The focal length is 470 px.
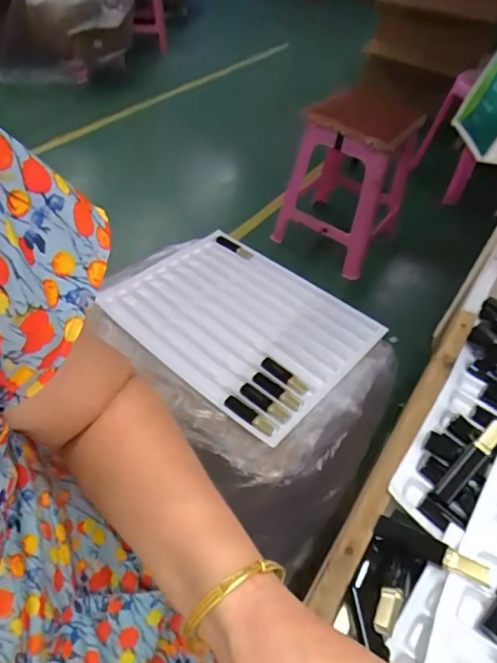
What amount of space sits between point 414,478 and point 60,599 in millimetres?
293

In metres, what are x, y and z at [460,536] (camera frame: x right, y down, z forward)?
(0.165, 0.159, 0.364)

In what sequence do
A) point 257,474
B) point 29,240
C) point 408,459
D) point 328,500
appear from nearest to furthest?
point 29,240, point 408,459, point 257,474, point 328,500

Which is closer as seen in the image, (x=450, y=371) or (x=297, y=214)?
(x=450, y=371)

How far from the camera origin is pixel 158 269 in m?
0.897

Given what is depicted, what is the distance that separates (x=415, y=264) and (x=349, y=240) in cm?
26.2

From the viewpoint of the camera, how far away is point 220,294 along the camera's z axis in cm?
86.1

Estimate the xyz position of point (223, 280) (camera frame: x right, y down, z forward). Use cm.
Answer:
(-4.7, -9.8, 89.6)

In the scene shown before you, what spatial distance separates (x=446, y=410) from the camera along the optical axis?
18.16 inches

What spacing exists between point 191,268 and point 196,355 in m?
0.231

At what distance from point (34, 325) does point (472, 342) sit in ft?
1.566

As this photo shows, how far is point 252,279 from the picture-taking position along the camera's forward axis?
911mm

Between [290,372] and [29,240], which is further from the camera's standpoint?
[290,372]

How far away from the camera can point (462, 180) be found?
5.888ft

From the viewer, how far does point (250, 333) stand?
802mm

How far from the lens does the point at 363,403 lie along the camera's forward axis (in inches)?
28.64

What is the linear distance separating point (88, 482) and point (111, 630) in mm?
118

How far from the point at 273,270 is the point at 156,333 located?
28.0cm

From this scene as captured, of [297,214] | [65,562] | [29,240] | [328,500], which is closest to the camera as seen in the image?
[29,240]

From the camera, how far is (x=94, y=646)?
328 millimetres

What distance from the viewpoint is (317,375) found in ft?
2.473

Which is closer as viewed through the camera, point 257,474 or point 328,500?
point 257,474

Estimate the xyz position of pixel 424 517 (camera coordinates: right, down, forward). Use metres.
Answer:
(0.146, 0.154, 0.387)
